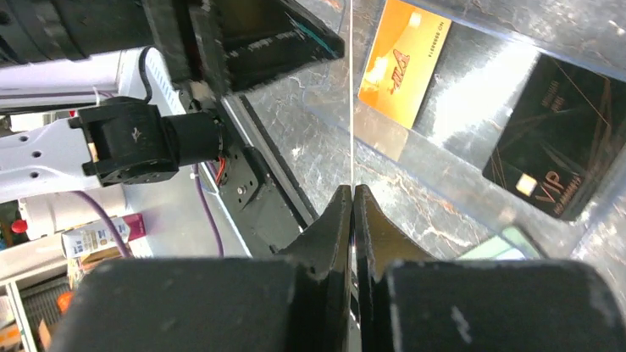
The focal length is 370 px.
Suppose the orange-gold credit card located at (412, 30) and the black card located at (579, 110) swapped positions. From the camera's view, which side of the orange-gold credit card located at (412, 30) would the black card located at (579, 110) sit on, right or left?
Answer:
left
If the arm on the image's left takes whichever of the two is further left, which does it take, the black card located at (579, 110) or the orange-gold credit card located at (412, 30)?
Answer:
the orange-gold credit card
